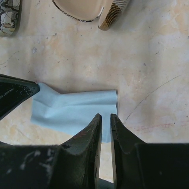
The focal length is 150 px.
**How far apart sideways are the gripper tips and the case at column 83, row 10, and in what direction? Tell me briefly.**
About 28 mm left.

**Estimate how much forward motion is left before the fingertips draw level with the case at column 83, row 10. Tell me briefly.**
About 109 mm, forward only.

